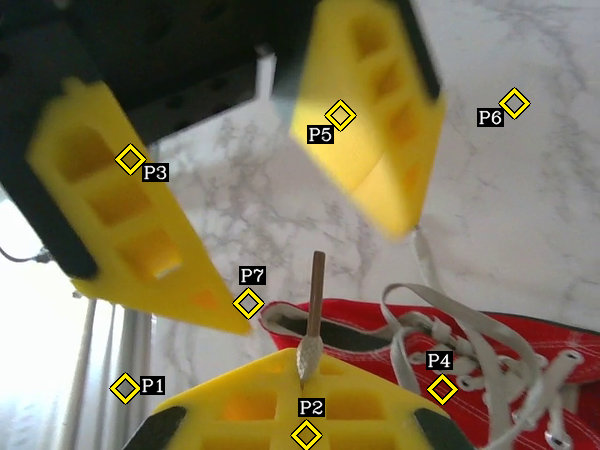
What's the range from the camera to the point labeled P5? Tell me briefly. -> I'd estimate 10.8cm.
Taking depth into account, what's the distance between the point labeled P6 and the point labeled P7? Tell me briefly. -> roughly 31.6cm
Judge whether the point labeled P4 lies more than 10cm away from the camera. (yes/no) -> Yes.
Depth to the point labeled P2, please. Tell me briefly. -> It's 5.8cm away.
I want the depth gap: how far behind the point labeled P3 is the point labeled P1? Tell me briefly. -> It's 27.2cm farther away.
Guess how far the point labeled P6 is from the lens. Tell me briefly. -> Estimated at 35.1cm.
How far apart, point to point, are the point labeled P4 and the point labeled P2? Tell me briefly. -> Looks like 17.7cm.
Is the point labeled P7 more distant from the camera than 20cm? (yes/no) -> Yes.
